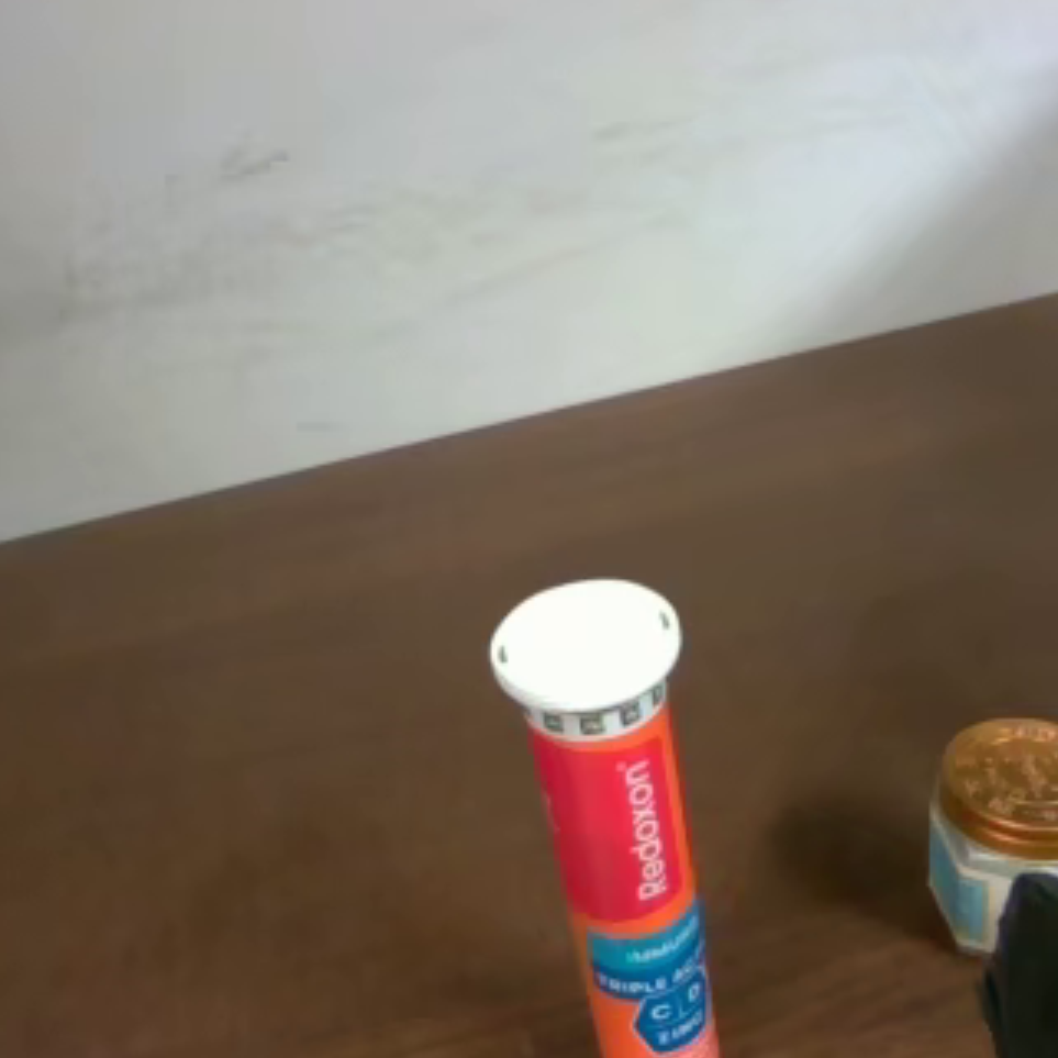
Width across the white cap at pixel (588, 641), please.
Something like 0.032m.
What's the range from the camera to the small gold-lidded jar at pixel (1026, 815)?
I'd say 0.239m.
